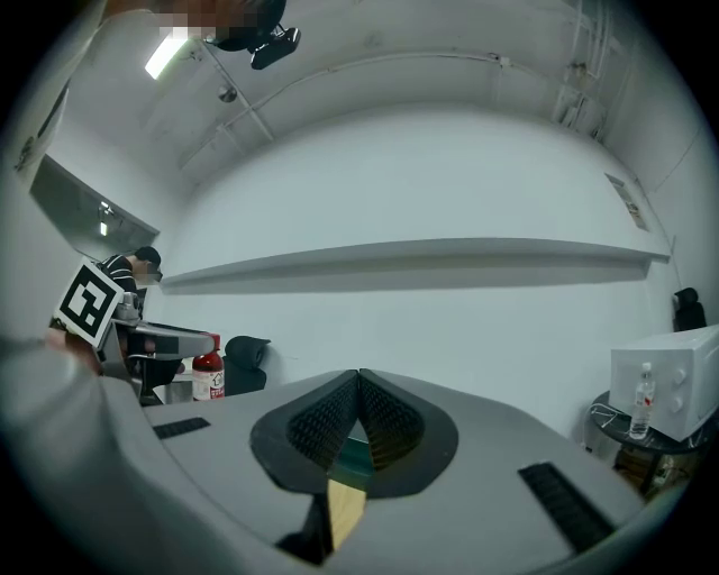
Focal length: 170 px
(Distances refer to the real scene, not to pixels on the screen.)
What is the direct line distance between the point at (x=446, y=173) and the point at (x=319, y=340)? 1061 mm
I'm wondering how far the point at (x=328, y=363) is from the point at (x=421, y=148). 1303 mm
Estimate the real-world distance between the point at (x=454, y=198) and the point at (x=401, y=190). 252 mm
